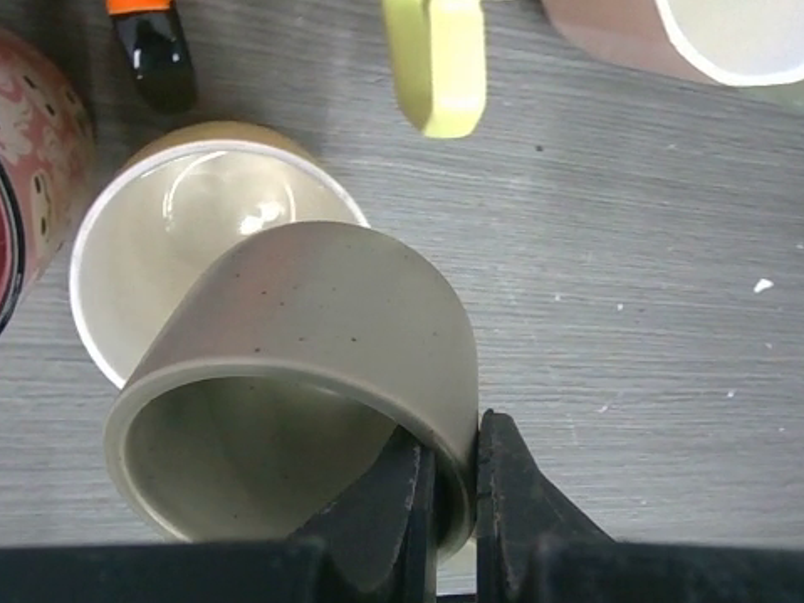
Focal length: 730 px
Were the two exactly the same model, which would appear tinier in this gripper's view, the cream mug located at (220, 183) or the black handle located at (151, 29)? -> the cream mug
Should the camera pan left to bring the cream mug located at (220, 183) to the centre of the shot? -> yes
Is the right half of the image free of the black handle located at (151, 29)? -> yes
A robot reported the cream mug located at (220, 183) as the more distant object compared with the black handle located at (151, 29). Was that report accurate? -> yes
